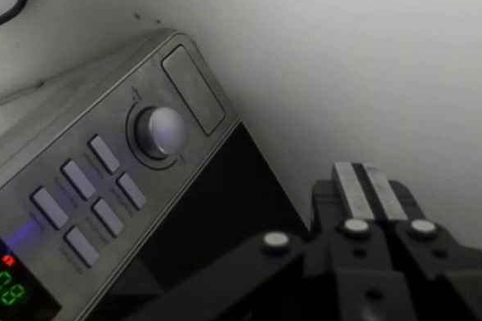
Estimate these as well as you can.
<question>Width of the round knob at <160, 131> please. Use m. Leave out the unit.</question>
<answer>0.032</answer>
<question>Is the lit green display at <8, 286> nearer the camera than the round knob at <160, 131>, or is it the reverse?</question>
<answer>lit green display</answer>
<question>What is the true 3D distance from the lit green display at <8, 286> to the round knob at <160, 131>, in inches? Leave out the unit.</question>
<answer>4.5</answer>
